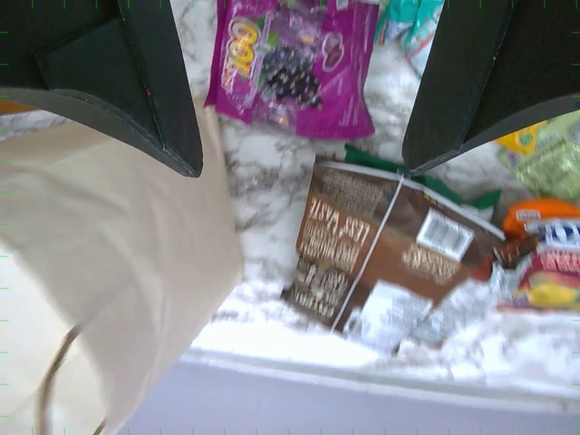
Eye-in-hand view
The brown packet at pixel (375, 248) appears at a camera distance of 0.346 m.
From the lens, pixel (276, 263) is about 0.510 m away.
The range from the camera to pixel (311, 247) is 0.388 m.
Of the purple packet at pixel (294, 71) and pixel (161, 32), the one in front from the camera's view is pixel (161, 32).
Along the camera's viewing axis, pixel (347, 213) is 0.343 m out.
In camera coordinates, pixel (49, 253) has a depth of 0.203 m.
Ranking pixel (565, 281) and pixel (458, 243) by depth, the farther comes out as pixel (565, 281).
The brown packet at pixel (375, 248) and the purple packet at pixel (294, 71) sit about 0.192 m from each other.
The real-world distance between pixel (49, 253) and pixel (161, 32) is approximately 0.159 m.
